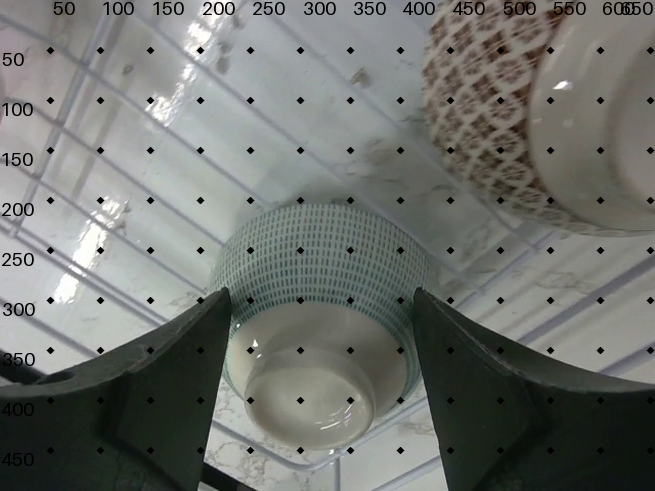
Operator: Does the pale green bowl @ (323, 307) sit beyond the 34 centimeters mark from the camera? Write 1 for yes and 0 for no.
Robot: 0
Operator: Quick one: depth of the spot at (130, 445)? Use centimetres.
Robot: About 7.3 centimeters.
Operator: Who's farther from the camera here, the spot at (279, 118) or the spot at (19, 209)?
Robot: The spot at (19, 209) is further.
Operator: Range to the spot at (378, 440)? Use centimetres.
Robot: It's roughly 28.1 centimeters from the lens.
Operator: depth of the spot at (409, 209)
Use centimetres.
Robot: The depth is 19.1 centimeters.
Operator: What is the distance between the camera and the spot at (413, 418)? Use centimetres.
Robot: 26.5 centimeters or so.
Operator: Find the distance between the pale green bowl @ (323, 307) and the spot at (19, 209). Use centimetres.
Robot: I get 19.0 centimeters.
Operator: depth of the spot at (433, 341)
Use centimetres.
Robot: Its depth is about 12.2 centimeters.
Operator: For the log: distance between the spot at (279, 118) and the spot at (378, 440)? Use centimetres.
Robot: Roughly 22.8 centimeters in a straight line.
